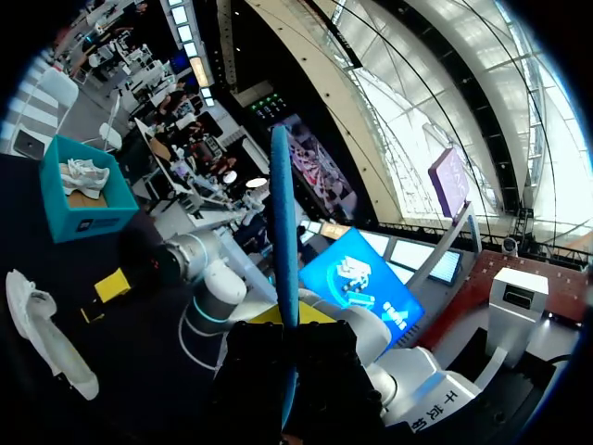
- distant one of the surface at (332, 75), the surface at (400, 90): the surface at (332, 75)
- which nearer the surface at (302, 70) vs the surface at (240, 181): the surface at (302, 70)
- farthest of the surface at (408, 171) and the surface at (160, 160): the surface at (408, 171)
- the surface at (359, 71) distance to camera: 12.1 ft
